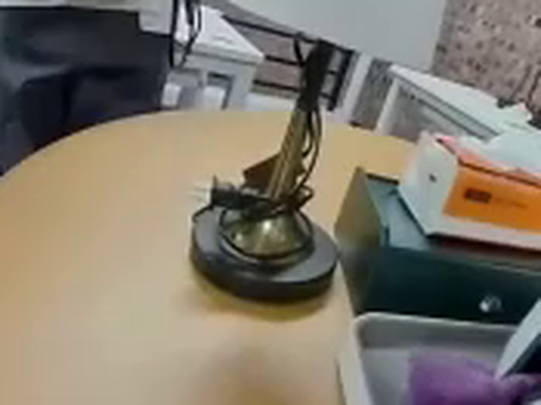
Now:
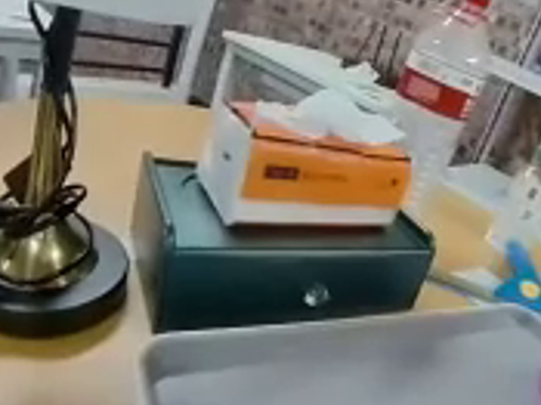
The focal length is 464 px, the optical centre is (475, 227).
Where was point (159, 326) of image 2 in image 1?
[363, 307]
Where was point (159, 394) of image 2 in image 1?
[365, 360]
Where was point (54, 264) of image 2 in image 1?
[280, 246]
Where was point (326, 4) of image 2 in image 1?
[483, 46]
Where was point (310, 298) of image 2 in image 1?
[484, 304]
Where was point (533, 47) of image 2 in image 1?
out of view
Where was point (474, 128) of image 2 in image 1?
out of view
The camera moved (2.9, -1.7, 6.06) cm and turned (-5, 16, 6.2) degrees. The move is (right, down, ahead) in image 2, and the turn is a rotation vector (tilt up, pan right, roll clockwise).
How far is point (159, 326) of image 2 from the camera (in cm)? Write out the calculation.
Same point in image 1: (363, 307)
Lens distortion: too large to triangulate
Depth ≈ 28.8 cm
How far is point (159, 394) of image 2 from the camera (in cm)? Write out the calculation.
Same point in image 1: (365, 360)
Lens distortion: too large to triangulate
Depth ≈ 23.8 cm
